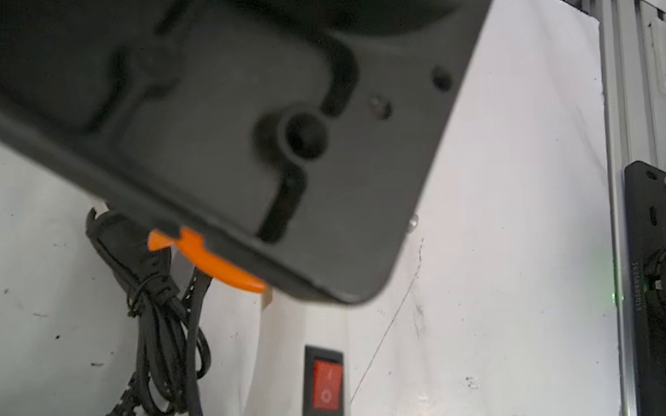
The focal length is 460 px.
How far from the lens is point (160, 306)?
20.4cm

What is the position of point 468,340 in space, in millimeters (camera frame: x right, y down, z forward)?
(78, 70, 264)

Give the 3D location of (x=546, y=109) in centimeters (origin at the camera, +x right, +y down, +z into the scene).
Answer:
(16.7, -7.3, 35.1)

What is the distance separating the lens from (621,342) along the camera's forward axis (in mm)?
298

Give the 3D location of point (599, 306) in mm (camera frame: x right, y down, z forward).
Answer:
(175, 60, 302)

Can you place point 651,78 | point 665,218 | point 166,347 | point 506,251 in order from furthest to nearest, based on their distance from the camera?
point 651,78, point 665,218, point 506,251, point 166,347

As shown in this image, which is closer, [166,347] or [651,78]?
[166,347]

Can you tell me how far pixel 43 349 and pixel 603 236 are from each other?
341mm

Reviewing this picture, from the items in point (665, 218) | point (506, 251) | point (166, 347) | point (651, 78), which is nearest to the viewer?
point (166, 347)

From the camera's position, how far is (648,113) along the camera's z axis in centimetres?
39.3

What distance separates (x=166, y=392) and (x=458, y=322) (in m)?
0.158

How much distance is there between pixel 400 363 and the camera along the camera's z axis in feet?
0.808

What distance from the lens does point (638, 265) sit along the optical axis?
0.317 meters

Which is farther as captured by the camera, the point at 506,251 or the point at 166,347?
the point at 506,251

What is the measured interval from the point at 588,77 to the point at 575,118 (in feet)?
0.171

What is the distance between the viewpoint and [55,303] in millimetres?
206

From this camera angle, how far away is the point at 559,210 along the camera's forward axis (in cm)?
32.0

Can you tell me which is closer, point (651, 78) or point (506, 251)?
point (506, 251)

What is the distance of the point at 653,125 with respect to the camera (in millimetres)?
389

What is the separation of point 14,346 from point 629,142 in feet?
1.399

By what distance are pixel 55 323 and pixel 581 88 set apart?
394 millimetres

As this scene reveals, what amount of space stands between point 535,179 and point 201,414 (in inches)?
10.05

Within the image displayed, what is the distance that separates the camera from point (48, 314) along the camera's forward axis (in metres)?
0.204
